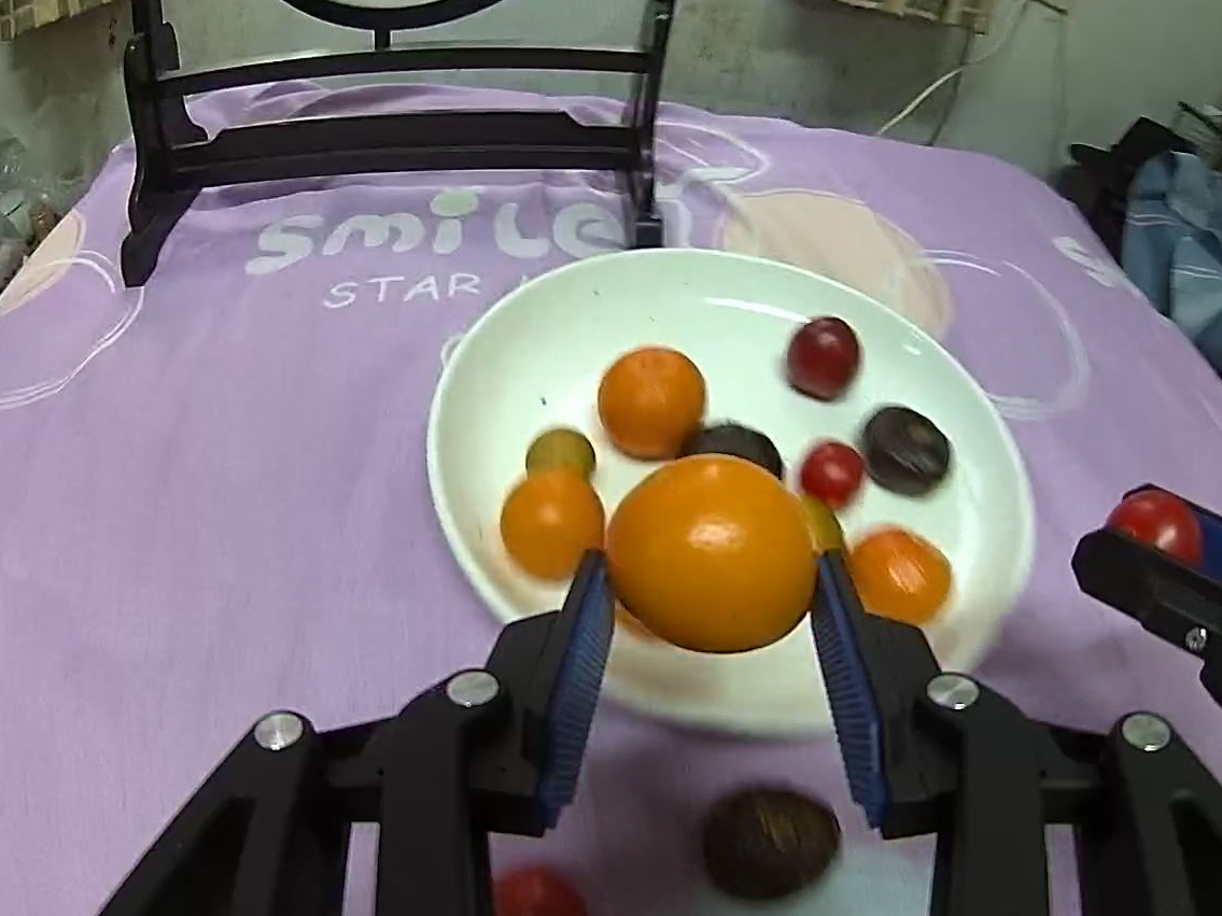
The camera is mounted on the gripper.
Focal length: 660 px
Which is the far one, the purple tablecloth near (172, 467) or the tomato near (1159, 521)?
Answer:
purple tablecloth
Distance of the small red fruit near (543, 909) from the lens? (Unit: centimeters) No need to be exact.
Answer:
14
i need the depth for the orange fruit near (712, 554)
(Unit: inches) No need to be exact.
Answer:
4
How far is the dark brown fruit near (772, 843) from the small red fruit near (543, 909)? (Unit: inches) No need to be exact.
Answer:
3
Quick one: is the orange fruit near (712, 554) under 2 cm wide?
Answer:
no
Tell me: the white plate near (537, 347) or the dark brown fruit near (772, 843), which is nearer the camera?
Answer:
dark brown fruit
